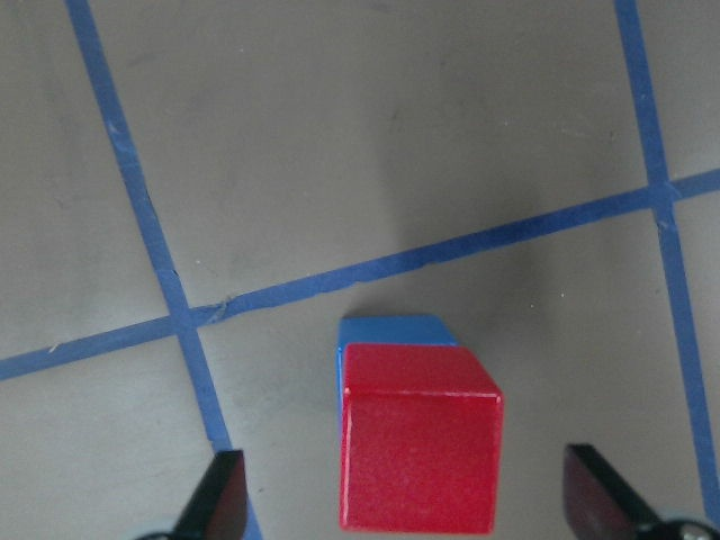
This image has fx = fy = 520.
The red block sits 2 cm from the gripper's fingertips.
